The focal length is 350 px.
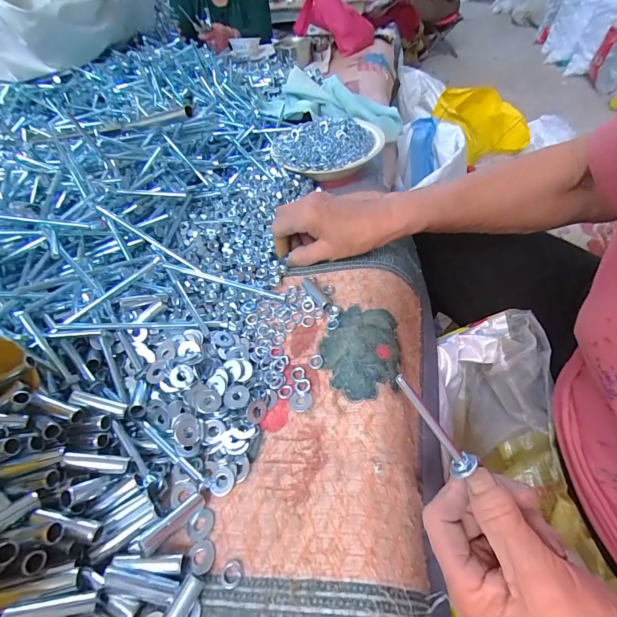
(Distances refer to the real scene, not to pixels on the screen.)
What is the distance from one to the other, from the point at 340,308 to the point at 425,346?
10.5cm

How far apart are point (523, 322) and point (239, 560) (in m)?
0.370

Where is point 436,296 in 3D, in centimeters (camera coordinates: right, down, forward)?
(17.9, -1.8, 48.0)

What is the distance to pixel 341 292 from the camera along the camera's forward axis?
36.2cm

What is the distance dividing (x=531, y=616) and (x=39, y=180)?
591 mm

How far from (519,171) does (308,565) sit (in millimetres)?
368

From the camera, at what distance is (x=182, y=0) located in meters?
1.047

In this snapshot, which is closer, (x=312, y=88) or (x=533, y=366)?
(x=533, y=366)

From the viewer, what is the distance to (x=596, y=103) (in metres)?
1.624

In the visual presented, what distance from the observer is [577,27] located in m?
1.802

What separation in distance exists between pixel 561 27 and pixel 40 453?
9.320 ft

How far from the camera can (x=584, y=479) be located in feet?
0.870

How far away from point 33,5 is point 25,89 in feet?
0.498

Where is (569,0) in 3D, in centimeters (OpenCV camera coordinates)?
(145.3, -171.6, 182.9)

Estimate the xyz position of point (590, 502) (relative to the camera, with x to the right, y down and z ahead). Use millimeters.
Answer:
(208, 142, 258)

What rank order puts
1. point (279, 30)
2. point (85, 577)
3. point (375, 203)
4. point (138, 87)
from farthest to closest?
point (279, 30)
point (138, 87)
point (375, 203)
point (85, 577)

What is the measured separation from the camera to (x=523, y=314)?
0.410 m

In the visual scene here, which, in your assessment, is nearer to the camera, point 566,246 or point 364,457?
point 364,457

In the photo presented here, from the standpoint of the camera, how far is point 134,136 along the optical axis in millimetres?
459

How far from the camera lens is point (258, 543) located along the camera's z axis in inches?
9.09

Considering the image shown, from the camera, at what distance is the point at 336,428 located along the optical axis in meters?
0.271

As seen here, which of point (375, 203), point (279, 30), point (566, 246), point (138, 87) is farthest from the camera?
point (279, 30)

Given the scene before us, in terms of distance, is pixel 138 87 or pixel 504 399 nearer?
pixel 504 399
